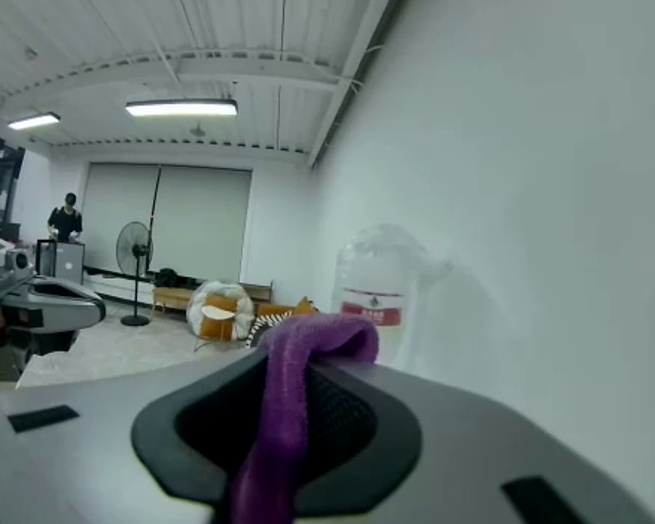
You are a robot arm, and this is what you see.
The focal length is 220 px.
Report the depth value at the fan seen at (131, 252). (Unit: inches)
roughly 94.1in
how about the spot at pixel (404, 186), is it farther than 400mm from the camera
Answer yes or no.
yes
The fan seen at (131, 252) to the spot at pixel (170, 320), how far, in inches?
roughly 47.8in
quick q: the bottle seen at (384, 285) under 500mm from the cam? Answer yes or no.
no
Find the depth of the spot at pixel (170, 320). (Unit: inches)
roughly 114.7in
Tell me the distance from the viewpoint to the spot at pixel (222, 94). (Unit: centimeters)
roughly 190.5cm
